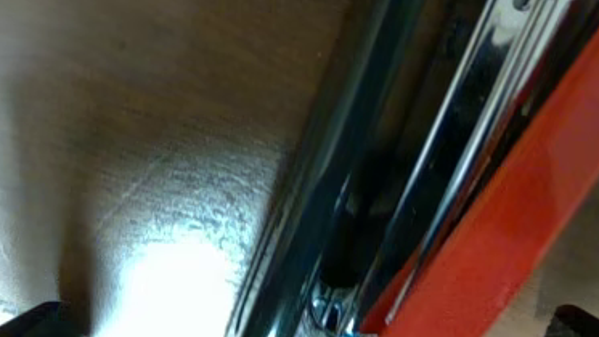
the point at 464,294 camera range (m): 0.072
the point at 118,316/the point at 548,114 farther from lens: point at 118,316
the red stapler at pixel 543,164 observed depth (m): 0.066
